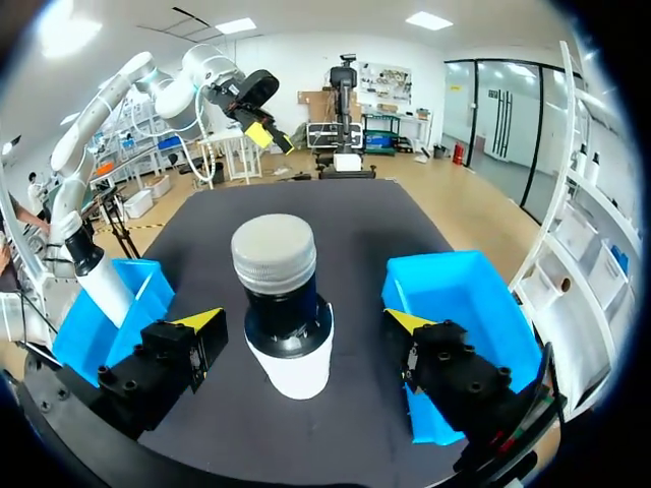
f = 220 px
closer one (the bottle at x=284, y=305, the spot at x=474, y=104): The bottle at x=284, y=305.
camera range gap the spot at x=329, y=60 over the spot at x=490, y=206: 0.91 m.
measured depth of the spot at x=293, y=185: 0.63 m.
